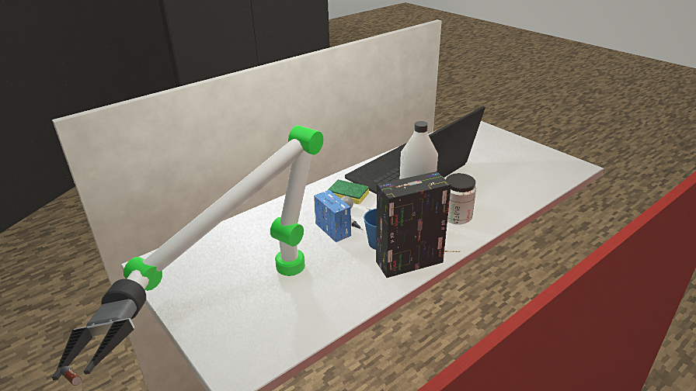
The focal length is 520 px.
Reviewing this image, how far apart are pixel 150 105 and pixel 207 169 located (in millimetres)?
263

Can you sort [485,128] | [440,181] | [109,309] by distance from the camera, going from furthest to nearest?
[485,128] > [440,181] > [109,309]

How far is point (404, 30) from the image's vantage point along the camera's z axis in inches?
71.91

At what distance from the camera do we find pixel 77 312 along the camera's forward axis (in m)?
2.284

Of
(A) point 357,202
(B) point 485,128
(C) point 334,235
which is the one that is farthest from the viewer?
(B) point 485,128

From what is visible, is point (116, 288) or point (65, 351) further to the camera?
point (116, 288)

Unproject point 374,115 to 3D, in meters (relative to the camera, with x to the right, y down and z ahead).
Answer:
(0.098, -0.292, 1.907)

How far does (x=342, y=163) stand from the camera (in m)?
1.899

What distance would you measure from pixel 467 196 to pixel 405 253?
0.260 meters

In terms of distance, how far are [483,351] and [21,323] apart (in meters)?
2.207

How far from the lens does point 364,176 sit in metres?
1.588

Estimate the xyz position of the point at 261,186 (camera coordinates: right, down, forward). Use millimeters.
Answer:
(-187, -19, 1123)

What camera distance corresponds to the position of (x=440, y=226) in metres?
1.193

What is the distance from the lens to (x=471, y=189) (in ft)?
4.385

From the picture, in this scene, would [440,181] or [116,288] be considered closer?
[116,288]

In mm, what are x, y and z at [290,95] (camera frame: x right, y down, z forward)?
(-180, -314, 1624)

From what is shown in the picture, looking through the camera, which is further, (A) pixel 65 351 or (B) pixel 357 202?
(B) pixel 357 202

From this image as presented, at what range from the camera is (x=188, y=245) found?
1.091 m

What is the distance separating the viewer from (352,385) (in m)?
1.934

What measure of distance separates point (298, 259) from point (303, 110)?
2.053 ft

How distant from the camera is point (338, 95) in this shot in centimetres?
175.2

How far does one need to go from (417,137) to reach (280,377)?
59.7cm

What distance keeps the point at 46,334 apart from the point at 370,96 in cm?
166.8
